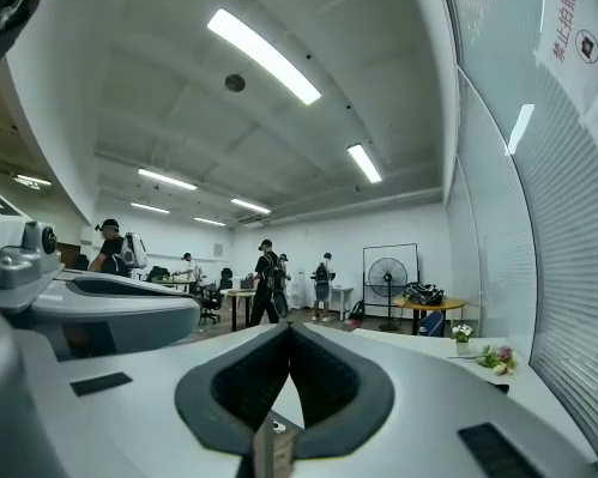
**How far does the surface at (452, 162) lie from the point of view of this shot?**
Close to 183.1cm.

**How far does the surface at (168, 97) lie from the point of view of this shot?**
Close to 213.2cm.

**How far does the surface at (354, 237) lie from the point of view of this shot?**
Close to 471.6cm.

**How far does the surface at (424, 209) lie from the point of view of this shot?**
Close to 372.8cm.

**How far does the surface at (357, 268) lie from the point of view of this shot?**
Close to 449.6cm.

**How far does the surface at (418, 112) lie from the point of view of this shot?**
Close to 234.0cm.

